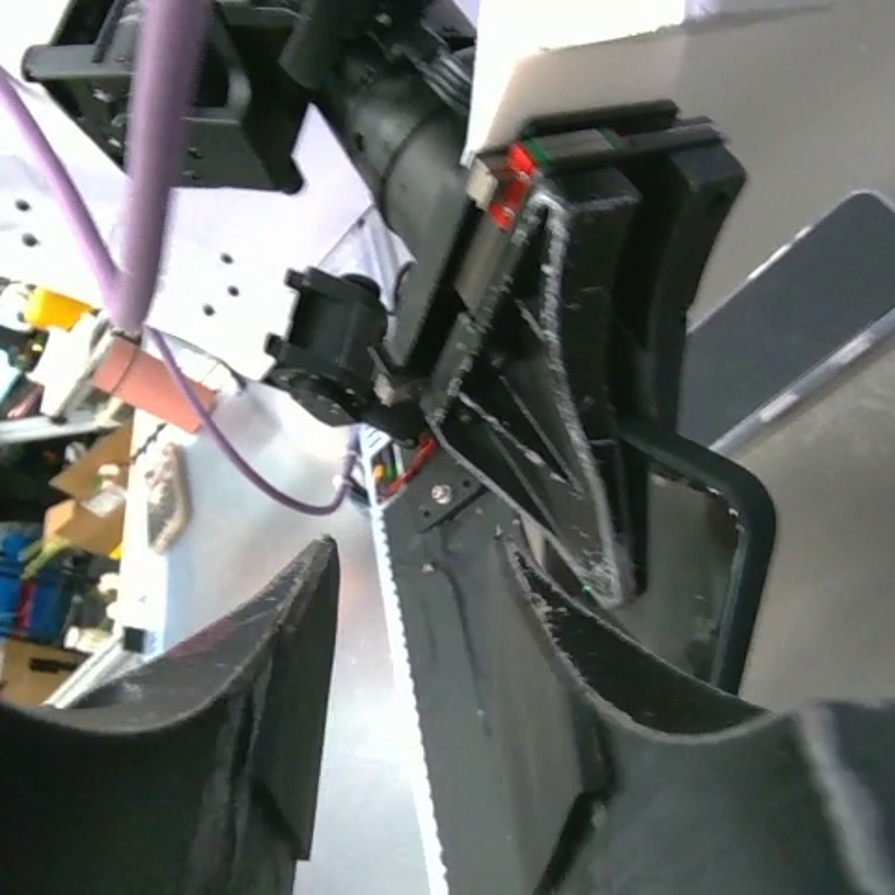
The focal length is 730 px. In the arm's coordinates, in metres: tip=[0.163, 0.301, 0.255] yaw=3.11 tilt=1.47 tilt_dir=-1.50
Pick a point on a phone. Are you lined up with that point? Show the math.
Phone: at (869, 265)
Spot straight below the gripper: (838, 724)
Offset right in the picture ~ 0.076 m
Offset up in the picture ~ 0.193 m
Picture right, in the arm's axes = (cos(yaw), sin(yaw)) = (cos(3.11), sin(3.11)) = (-1.000, 0.032)
Picture up, in the arm's axes = (-sin(yaw), cos(yaw)) = (-0.032, -1.000)
Move = offset right * picture right + offset up * picture up = 0.076 * (-1.000, 0.032) + 0.193 * (-0.032, -1.000) = (-0.082, -0.191) m
Target = tip + move = (0.163, 0.301) + (-0.082, -0.191) = (0.081, 0.110) m
Length of the move = sqrt((-0.082)**2 + (-0.191)**2) = 0.208 m
Lined up (within 0.02 m)? 0.208 >= 0.02, so no
